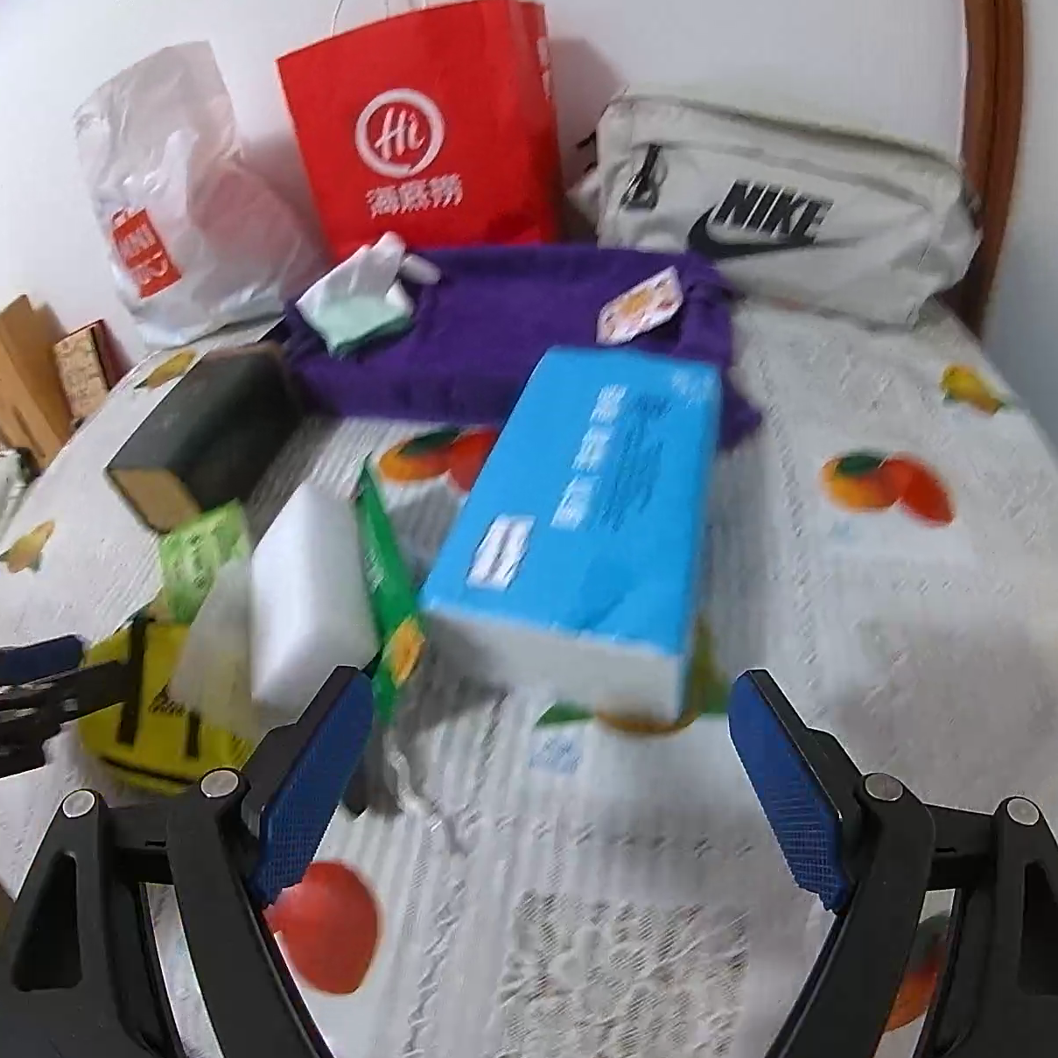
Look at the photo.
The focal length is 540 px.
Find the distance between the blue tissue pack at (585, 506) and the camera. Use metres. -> 0.187 metres
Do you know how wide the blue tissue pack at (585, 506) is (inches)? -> 3.5 inches
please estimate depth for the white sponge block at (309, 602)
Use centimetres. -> 17.3 centimetres
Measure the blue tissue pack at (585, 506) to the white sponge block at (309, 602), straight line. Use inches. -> 4.0 inches
